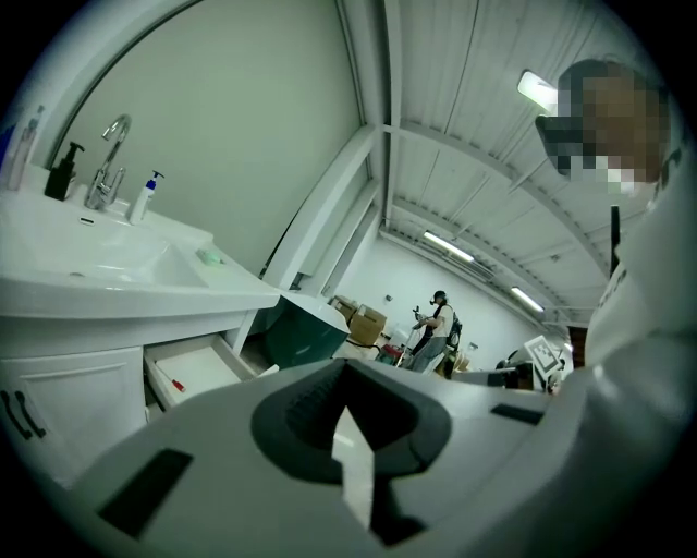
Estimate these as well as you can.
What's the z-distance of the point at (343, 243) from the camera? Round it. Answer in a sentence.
From the lens, the point at (343, 243) is about 2.3 m away.
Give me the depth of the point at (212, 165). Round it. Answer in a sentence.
The z-distance from the camera to the point at (212, 165) is 0.6 m.
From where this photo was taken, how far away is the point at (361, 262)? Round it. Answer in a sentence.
The distance between the lens and the point at (361, 262) is 3.8 m.
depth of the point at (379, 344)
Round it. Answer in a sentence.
The camera's distance to the point at (379, 344) comes out to 3.2 m.
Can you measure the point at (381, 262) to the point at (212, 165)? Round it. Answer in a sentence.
distance from the point at (381, 262) to the point at (212, 165) is roughly 3.7 m
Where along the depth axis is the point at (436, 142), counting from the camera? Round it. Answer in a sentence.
From the lens, the point at (436, 142) is about 1.3 m away.
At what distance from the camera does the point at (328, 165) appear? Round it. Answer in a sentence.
The picture puts the point at (328, 165) at a depth of 1.4 m.
